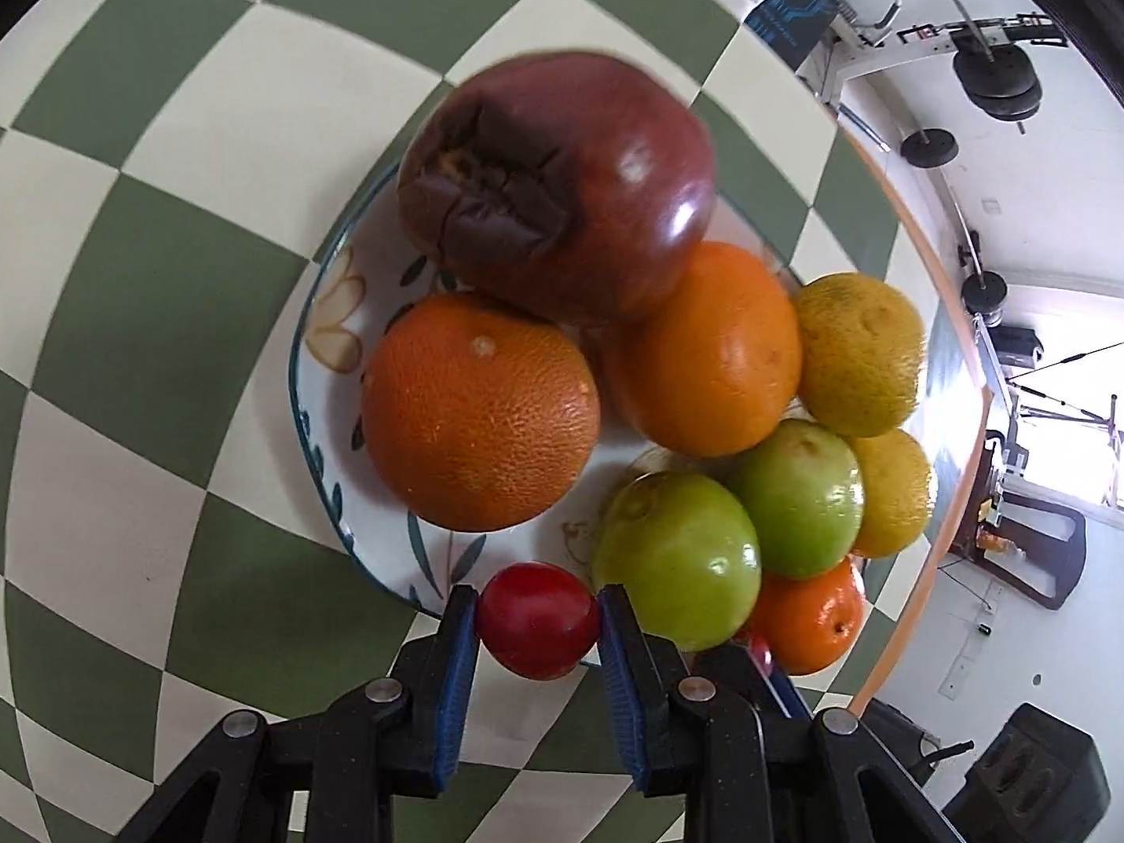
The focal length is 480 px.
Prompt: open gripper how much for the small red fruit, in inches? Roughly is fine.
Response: 1 in

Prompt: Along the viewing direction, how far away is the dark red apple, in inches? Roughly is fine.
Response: 3 in

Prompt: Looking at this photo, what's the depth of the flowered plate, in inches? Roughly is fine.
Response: 4 in

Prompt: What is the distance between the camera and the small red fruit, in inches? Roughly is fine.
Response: 4 in

